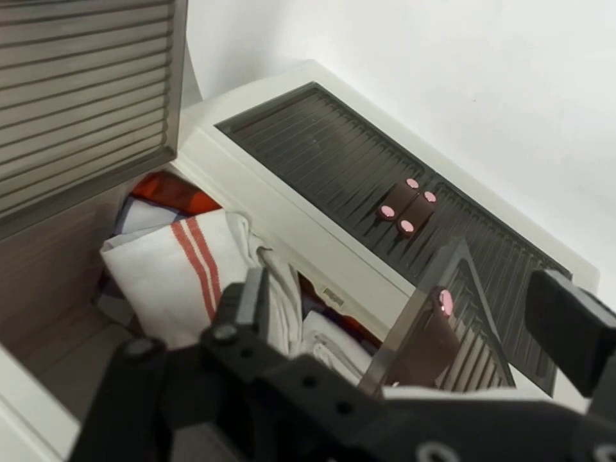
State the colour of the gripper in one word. Black
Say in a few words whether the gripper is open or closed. The gripper is open
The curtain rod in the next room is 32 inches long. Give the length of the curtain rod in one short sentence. The curtain rod is 32 inches long.
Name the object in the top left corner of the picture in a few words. A ribbed door panel
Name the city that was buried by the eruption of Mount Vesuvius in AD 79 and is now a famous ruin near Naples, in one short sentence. The city was Pompeii.
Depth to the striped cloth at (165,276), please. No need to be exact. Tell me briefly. Estimated at 0.45 m.
